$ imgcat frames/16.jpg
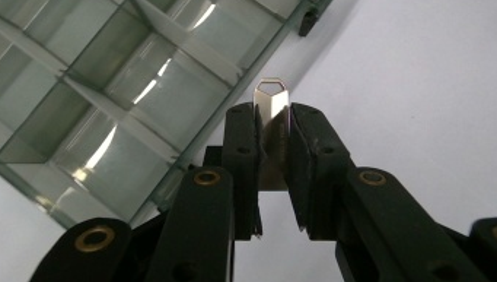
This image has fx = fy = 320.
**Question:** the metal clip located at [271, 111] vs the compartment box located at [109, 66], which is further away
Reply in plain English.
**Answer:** Measured from the camera, the farther of the metal clip located at [271, 111] and the compartment box located at [109, 66] is the compartment box.

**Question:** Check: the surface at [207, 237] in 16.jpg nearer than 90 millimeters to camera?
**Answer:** Yes.

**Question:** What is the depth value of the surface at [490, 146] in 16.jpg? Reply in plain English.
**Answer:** The surface at [490, 146] in 16.jpg lies at roughly 176 millimeters from the camera.

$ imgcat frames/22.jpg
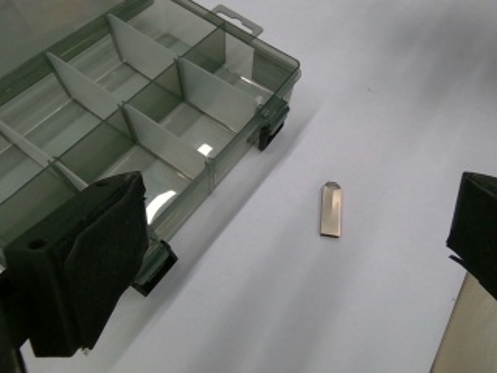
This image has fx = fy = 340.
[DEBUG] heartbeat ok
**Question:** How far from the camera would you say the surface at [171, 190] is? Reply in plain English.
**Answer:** The surface at [171, 190] sits 223 millimeters from the camera.

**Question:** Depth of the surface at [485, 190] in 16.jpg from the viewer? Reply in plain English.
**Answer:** The camera sees the surface at [485, 190] in 16.jpg at a depth of 174 millimeters.

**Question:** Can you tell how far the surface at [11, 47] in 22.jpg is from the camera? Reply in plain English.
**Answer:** In camera coordinates, the surface at [11, 47] in 22.jpg has a depth of 267 millimeters.

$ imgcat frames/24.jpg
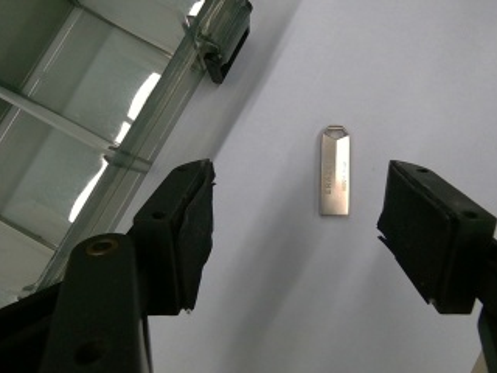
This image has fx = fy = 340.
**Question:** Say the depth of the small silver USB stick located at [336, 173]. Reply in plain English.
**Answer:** In this image, the depth of the small silver USB stick located at [336, 173] is roughly 145 millimeters.

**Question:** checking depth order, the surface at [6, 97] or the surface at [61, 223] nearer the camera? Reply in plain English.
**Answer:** Of the surface at [6, 97] and the surface at [61, 223], nearest the camera position is the surface at [6, 97].

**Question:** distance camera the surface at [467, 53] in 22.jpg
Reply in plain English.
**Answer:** From the lens, the surface at [467, 53] in 22.jpg is about 303 millimeters away.

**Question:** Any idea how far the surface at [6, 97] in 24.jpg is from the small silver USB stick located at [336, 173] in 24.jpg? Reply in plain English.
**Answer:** Between the surface at [6, 97] in 24.jpg and the small silver USB stick located at [336, 173] in 24.jpg, the distance is 120 millimeters.

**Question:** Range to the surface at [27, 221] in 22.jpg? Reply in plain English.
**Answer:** The surface at [27, 221] in 22.jpg is at a depth of 192 millimeters.

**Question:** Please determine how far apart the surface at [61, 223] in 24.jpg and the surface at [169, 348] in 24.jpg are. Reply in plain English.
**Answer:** The segment joining the surface at [61, 223] in 24.jpg and the surface at [169, 348] in 24.jpg has a length of 70 millimeters.

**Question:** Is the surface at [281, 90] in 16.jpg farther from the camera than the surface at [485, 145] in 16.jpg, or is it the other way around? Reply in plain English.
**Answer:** Seen from the camera, of the surface at [281, 90] in 16.jpg and the surface at [485, 145] in 16.jpg the further one is the surface at [485, 145] in 16.jpg.

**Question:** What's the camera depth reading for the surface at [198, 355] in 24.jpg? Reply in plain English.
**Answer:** The camera is separated from the surface at [198, 355] in 24.jpg by 143 millimeters.

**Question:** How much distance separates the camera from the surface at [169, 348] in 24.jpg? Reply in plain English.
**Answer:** Along the camera's viewing axis, the surface at [169, 348] in 24.jpg is 144 millimeters out.

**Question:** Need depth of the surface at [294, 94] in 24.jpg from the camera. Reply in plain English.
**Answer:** The depth of the surface at [294, 94] in 24.jpg is 149 millimeters.

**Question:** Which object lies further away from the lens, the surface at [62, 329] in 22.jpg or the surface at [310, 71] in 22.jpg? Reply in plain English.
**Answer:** Between the surface at [62, 329] in 22.jpg and the surface at [310, 71] in 22.jpg, the object deeper in the scene is the surface at [310, 71] in 22.jpg.

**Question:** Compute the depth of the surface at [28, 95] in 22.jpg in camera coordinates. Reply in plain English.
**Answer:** Along the camera's viewing axis, the surface at [28, 95] in 22.jpg is 244 millimeters out.

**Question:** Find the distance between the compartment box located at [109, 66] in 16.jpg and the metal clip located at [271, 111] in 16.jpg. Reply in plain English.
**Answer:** Measured point to point, the compartment box located at [109, 66] in 16.jpg and the metal clip located at [271, 111] in 16.jpg are 109 millimeters apart.

